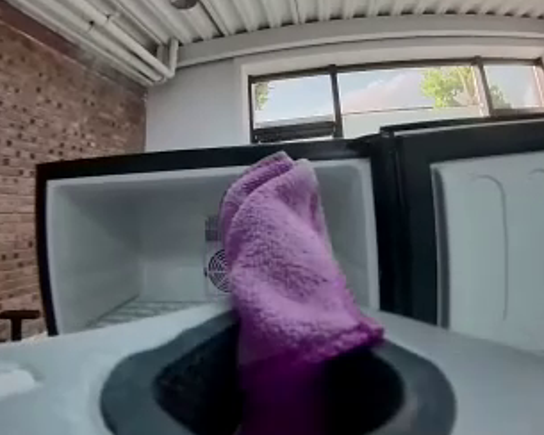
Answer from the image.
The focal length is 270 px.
[request] Work out how far the point at [334, 56] is from the camera's viewpoint. A rough figure will do.
[reply] ~2.3m
[request] Which is closer to where the photo was taken from, the cloth at [277, 291] or the fridge at [148, 234]?
[reply] the cloth
[request] What is the depth value of the point at [197, 61]? A rough figure will do.
[reply] ~2.3m
